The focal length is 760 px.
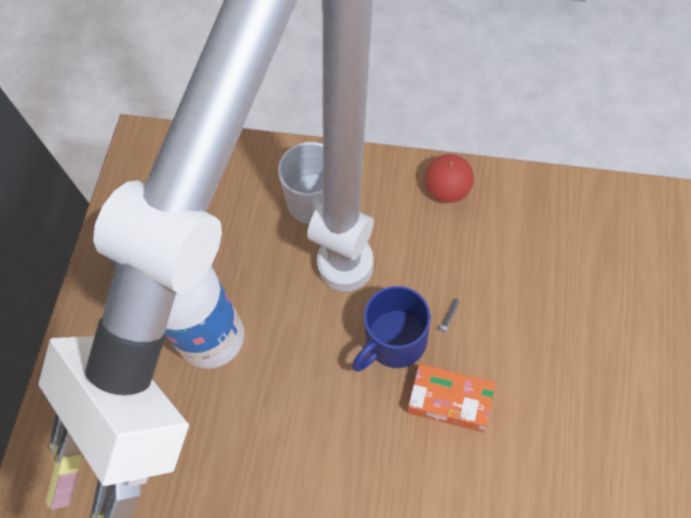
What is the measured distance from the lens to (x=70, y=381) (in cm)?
55.1

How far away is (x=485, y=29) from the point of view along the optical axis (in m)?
2.13

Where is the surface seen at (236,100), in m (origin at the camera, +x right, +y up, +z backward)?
(-0.070, 0.103, -0.498)

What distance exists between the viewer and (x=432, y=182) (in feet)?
3.38

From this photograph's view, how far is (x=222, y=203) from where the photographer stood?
3.575 ft

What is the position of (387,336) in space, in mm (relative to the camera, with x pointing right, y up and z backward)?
(54, -101, -990)

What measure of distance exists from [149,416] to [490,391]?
502 mm

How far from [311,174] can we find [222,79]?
60.3 cm

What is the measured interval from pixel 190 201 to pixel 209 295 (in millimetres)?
342

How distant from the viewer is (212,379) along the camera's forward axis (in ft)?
3.23

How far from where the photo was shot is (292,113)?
2.05 metres

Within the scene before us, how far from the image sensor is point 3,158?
120.4cm

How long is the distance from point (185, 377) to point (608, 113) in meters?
1.46

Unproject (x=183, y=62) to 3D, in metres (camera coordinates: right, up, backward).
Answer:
(-0.453, 0.550, -2.143)

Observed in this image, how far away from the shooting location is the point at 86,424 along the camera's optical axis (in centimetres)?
53.2

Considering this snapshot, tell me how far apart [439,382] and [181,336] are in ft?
1.03

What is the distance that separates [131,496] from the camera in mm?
543

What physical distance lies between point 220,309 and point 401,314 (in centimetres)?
24.9
